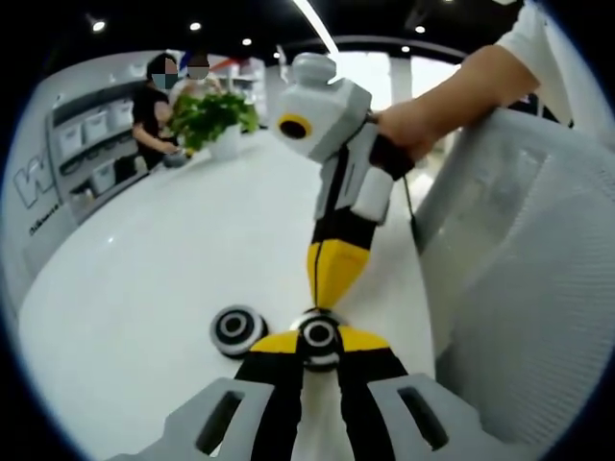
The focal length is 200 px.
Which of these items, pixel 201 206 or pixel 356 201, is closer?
pixel 356 201

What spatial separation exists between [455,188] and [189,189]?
1.866 feet

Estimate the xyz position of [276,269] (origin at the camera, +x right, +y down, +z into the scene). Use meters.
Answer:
(-0.038, 0.033, 0.203)

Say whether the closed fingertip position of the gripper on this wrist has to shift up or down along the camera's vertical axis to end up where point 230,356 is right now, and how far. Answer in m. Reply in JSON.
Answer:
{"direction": "down", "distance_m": 0.028}

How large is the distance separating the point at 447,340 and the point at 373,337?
9.1 centimetres

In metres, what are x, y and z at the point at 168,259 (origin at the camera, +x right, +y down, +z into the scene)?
(-0.198, 0.032, 0.226)

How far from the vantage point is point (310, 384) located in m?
0.109

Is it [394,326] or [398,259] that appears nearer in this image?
[394,326]

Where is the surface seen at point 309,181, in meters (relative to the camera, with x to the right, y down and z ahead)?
(-0.008, -0.109, 0.399)

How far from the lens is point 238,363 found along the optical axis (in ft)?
0.400

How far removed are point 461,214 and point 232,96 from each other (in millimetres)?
801

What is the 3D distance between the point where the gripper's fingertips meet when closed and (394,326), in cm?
6.5

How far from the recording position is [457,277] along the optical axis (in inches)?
6.49

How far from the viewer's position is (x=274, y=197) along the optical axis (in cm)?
35.1

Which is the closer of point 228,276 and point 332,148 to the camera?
point 332,148

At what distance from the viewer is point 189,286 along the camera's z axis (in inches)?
7.36

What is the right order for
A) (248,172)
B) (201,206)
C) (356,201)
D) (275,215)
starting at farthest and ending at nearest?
1. (248,172)
2. (201,206)
3. (275,215)
4. (356,201)

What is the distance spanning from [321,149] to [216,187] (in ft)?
1.199

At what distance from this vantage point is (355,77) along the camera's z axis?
3657 millimetres

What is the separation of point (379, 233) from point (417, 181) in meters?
2.756

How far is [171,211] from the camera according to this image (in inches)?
14.07

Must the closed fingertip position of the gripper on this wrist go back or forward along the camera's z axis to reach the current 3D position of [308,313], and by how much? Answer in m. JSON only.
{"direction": "forward", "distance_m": 0.023}

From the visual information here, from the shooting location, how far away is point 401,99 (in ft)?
12.212

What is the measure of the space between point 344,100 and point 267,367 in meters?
0.163

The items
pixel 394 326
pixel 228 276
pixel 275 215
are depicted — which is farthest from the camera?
pixel 275 215

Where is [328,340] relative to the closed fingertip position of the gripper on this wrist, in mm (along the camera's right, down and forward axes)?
(5, 7, 2)

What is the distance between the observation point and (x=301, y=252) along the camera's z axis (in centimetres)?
22.3
